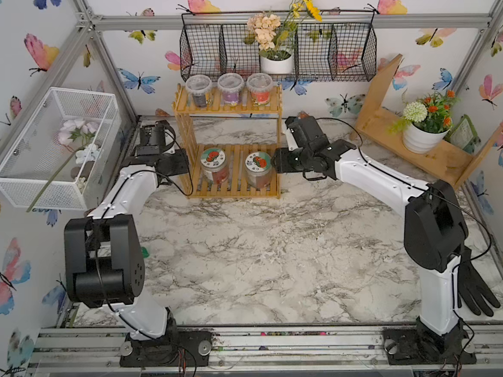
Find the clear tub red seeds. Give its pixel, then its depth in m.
(257, 83), 0.847 m
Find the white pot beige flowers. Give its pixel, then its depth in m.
(276, 38), 0.879 m
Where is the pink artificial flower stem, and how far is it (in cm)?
(75, 133), 75.5 cm
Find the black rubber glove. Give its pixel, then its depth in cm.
(480, 297), 82.2 cm
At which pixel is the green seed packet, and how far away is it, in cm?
(465, 136), 111.9 cm
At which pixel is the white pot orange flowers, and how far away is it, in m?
(424, 125), 0.984 m
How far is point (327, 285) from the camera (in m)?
0.85
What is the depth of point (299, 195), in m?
1.02
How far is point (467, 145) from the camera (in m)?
1.11
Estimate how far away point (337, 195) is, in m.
1.02
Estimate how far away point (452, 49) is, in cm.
103.6
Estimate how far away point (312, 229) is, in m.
0.95
